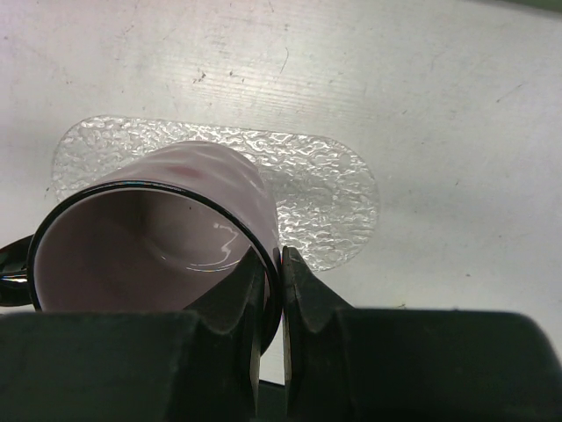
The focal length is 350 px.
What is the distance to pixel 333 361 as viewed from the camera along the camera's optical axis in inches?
1.51

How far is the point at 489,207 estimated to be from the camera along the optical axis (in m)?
0.280

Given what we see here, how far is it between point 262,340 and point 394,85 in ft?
0.750

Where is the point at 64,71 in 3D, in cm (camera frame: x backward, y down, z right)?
(-29.8, -12.0, -18.7)

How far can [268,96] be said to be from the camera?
0.928ft

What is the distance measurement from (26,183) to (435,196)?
368mm

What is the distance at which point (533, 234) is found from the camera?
280 millimetres

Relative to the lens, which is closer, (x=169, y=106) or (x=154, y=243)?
(x=154, y=243)

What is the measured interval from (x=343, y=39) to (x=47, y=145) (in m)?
0.276

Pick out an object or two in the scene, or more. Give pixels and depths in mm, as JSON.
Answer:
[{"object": "tipped pale mug", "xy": [148, 237], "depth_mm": 176}]

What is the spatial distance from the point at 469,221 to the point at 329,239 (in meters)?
0.116

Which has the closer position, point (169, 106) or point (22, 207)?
point (169, 106)

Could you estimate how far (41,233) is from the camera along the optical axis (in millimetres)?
116

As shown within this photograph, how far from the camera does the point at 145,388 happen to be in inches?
1.14

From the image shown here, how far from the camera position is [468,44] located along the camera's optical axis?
259 mm

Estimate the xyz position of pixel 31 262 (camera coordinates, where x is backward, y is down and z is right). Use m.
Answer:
(-0.120, 0.018, -0.087)

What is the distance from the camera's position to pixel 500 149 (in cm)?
27.0
